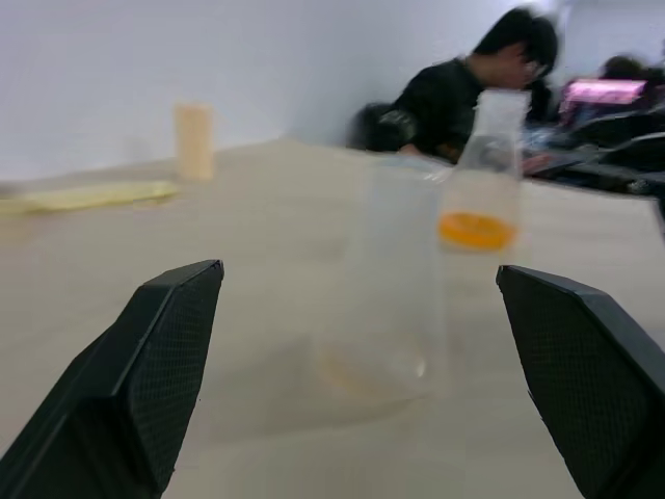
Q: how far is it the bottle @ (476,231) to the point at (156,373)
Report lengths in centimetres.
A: 42.3 centimetres
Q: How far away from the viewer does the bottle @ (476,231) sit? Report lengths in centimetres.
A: 44.4 centimetres
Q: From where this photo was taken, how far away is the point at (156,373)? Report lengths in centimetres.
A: 6.5 centimetres
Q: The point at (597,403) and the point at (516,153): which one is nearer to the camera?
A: the point at (597,403)
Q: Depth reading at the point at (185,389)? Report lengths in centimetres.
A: 7.6 centimetres
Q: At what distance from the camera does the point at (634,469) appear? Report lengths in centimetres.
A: 6.0 centimetres
